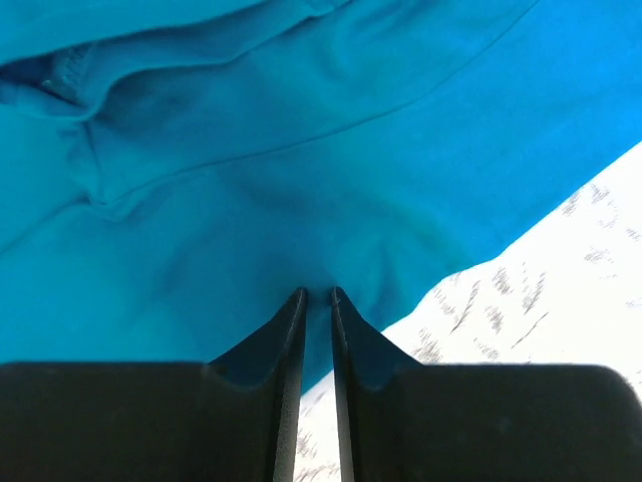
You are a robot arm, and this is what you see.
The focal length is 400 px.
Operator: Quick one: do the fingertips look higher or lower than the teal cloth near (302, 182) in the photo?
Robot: Lower
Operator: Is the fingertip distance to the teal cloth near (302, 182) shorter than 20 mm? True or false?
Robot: False
